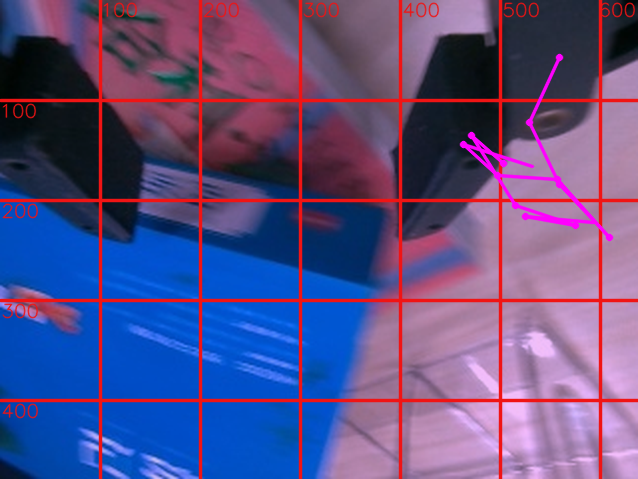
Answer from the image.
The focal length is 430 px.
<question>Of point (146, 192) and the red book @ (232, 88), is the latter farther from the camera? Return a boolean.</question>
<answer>True</answer>
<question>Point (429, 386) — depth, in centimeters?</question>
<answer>27.0 cm.</answer>
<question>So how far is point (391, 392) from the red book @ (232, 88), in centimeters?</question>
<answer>22.4 cm.</answer>
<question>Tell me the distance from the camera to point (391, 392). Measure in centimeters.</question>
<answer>28.3 cm.</answer>
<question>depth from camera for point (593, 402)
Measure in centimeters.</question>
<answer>24.1 cm.</answer>
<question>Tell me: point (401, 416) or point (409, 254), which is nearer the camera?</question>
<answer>Point (409, 254).</answer>
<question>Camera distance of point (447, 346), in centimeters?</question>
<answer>24.6 cm.</answer>
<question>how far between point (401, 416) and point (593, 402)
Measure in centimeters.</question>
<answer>11.5 cm.</answer>
